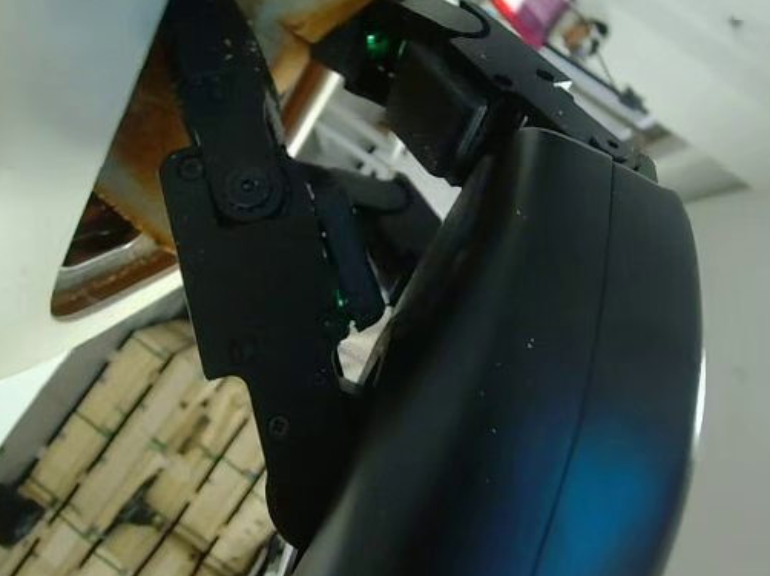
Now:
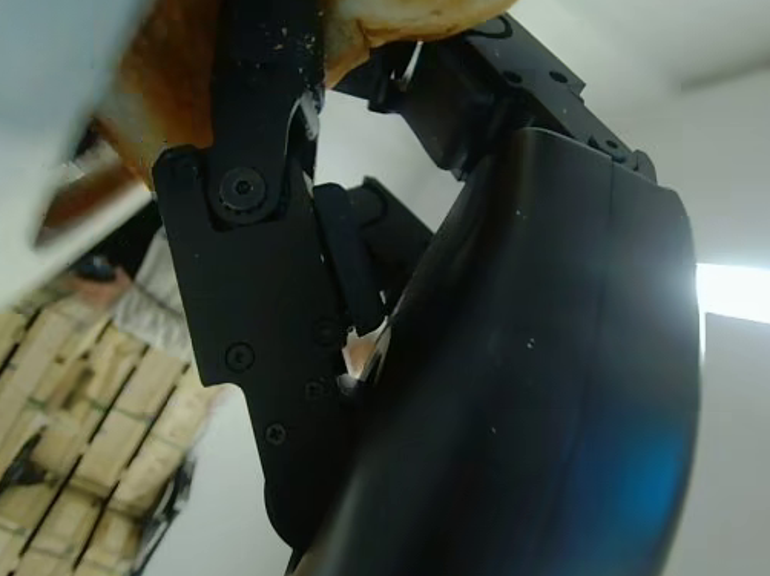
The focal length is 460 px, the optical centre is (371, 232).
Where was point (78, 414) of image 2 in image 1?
[192, 460]
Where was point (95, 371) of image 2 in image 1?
[211, 419]
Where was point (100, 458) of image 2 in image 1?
[204, 510]
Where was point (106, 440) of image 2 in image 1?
[212, 491]
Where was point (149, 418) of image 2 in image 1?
[252, 476]
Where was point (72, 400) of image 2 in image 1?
[188, 446]
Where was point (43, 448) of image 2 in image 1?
[157, 489]
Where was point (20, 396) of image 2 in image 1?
[146, 435]
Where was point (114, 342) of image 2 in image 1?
[230, 393]
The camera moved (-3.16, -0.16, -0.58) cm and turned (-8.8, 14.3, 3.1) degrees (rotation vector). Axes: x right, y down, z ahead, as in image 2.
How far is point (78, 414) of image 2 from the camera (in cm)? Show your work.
In image 1: (192, 460)
Lens distortion: small
Corrected for the turn = (192, 460) rotated by (8.8, -14.3, -3.1) degrees = (73, 414)
Shift in x = 73 - 78 = -5 px, too small to triangulate
Depth by eye: about 289.6 cm
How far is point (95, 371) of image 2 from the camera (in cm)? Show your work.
In image 1: (211, 419)
Lens distortion: small
Corrected for the turn = (211, 419) rotated by (8.8, -14.3, -3.1) degrees = (90, 370)
Shift in x = 90 - 95 = -5 px, too small to triangulate
Depth by eye: about 296.2 cm
